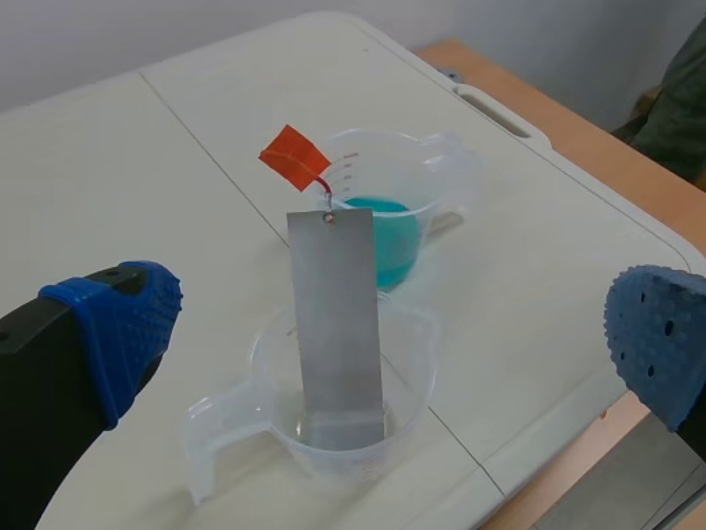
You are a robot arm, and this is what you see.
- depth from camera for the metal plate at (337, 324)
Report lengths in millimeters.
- 286 millimeters
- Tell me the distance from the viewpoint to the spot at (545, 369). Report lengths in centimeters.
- 36 centimeters
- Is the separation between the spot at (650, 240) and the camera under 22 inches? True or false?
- true
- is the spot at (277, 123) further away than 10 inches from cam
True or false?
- true
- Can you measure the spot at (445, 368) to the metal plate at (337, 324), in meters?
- 0.11 meters
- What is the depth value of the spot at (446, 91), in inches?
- 22 inches
